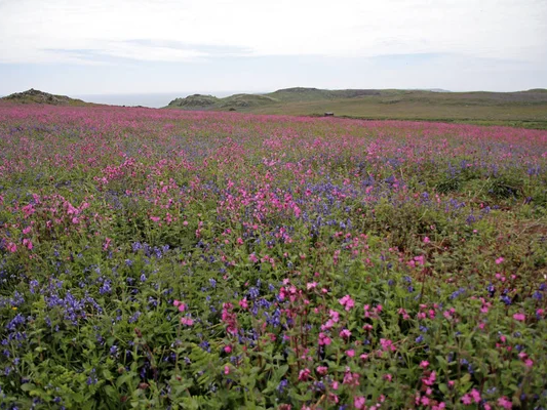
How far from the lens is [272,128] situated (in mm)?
17768

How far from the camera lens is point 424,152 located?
1031 cm

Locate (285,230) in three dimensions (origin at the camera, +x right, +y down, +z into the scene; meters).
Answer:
(0.16, 0.33, 4.85)

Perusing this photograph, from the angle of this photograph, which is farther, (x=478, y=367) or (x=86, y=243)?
(x=86, y=243)

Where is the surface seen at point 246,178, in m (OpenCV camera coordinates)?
(-0.53, -0.52, 7.28)

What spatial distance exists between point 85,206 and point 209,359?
11.8 ft

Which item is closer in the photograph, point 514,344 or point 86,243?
point 514,344

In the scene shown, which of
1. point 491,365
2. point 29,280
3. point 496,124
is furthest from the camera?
point 496,124

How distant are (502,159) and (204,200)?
796 cm

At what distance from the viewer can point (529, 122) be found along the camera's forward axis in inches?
1146

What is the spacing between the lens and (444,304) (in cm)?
338

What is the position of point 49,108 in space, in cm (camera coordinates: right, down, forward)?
(-1725, -748, 2843)

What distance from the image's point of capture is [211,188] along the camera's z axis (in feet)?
22.2

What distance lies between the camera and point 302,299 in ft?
10.2

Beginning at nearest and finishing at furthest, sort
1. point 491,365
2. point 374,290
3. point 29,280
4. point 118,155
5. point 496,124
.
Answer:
point 491,365, point 374,290, point 29,280, point 118,155, point 496,124

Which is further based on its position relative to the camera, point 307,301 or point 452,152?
point 452,152

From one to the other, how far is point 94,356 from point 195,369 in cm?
84

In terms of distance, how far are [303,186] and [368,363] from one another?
178 inches

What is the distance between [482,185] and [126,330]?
769cm

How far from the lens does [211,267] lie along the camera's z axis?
13.7ft

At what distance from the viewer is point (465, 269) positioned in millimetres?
3948

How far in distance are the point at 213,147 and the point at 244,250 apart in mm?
7976

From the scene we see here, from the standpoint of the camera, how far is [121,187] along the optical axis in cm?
727
